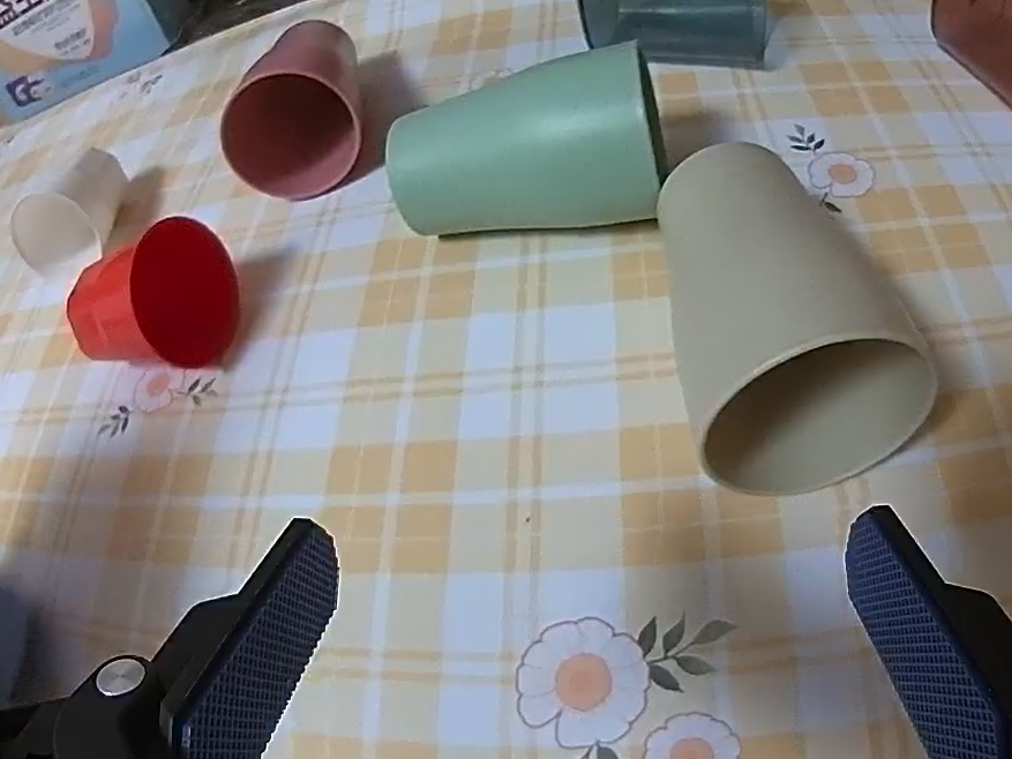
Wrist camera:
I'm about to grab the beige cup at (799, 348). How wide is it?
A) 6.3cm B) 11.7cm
A
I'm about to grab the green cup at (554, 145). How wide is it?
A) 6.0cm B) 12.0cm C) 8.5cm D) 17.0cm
A
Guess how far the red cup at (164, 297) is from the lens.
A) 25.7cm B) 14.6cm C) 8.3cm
A
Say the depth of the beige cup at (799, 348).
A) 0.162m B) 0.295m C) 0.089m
A
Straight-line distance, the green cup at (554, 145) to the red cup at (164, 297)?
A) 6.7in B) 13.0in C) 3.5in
A
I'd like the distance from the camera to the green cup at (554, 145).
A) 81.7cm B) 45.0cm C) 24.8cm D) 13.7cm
C
